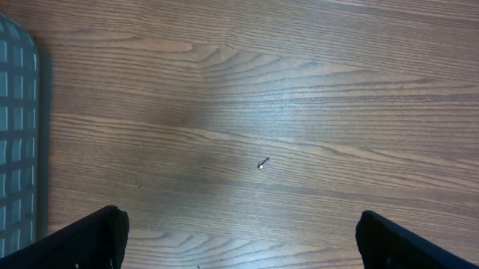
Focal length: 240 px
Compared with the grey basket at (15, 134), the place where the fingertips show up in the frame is lower.
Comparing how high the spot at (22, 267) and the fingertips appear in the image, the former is lower.
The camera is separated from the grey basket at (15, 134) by 10.7 inches.
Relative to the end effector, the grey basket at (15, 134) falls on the left.
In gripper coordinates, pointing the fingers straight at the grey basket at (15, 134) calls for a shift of 10.0 inches left and 1.9 inches down.
